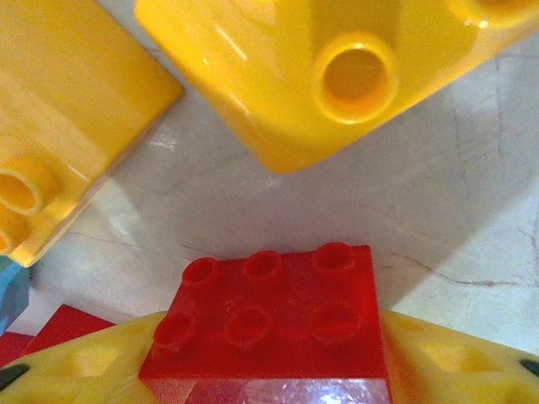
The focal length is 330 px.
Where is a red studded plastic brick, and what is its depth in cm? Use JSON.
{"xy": [270, 315], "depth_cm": 6.4}
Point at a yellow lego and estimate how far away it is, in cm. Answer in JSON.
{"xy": [82, 88], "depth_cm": 5.2}
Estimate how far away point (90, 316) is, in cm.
11.4
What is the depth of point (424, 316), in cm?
8.8
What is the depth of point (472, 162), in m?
0.06
